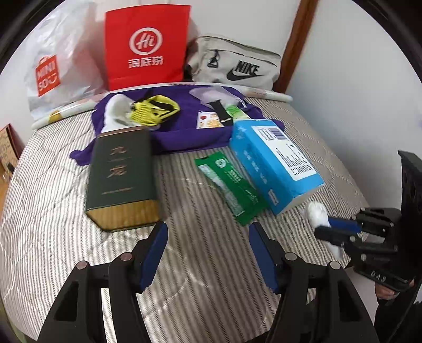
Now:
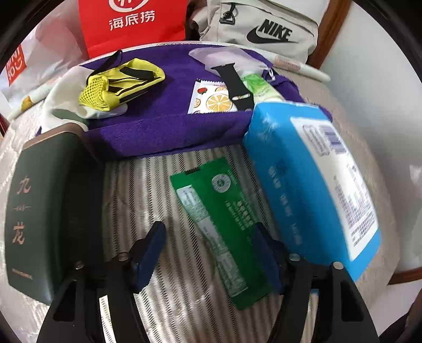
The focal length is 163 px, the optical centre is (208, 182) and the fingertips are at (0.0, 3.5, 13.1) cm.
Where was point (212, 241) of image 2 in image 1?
[221, 188]
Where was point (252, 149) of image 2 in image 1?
[234, 147]
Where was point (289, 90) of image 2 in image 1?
[255, 113]
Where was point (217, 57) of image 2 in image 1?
[209, 95]
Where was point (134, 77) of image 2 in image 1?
[161, 108]
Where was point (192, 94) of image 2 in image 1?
[197, 119]
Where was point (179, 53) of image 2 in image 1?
[182, 92]
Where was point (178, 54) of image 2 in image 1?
[182, 92]
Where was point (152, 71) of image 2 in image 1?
[172, 104]
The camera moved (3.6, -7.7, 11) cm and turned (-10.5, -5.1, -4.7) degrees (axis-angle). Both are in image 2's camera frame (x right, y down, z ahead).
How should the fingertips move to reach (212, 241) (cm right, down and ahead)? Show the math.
Match in image 1: (221, 188)
Lens distortion: small
With the camera's turn undone = (221, 188) rotated by (10.5, 5.1, 4.7) degrees = (237, 160)
Disparity in y = 160 - 241 = -81 px
Pixels from centre = 160 - 182 = -22 px
Depth = (focal length × move down - pixels from centre × move ahead) / disparity = (163 × (-7.7) - (-22) × 11) / (-81) = (-1255.1 - (-242)) / (-81) = -1013.1 / (-81) = 12.5 cm
Right of the camera ≈ 0.3 cm
Down from the camera ≈ 4.8 cm
From the fingertips = (right, down, depth) - fingertips = (0.3, 4.8, 12.5) - (0.0, 3.5, 13.1) = (0.3, 1.3, -0.6) cm
Between the fingers? maybe
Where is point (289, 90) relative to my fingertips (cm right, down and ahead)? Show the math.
Match in image 1: (255, 113)
Lens distortion: too large to triangulate
Depth by eye ≈ 18.1 cm
Right of the camera ≈ 11.4 cm
Down from the camera ≈ -13.0 cm
From the fingertips = (right, down, depth) - fingertips = (11.4, -13.0, 18.1) - (0.0, 3.5, 13.1) = (11.4, -16.5, 5.0) cm
Between the fingers? no
